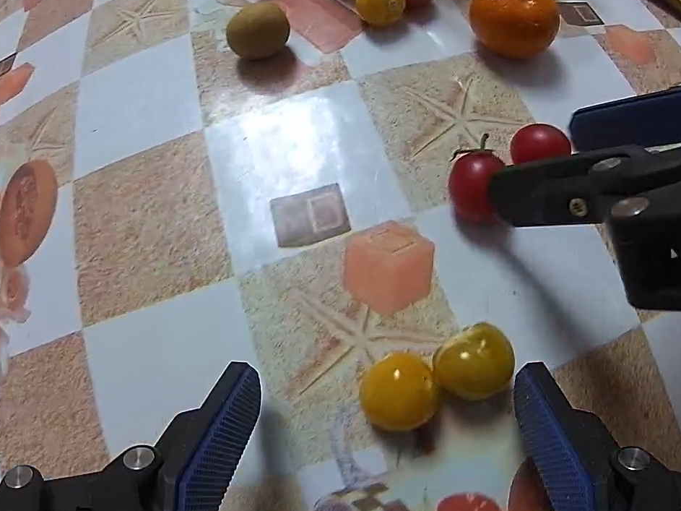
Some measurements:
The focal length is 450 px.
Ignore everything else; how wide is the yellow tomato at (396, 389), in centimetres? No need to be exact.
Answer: Approximately 2 centimeters.
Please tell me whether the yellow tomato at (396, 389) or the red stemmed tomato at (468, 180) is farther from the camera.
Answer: The red stemmed tomato sits farther back.
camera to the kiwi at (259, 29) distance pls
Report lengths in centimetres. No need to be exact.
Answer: Estimated at 16 centimeters.
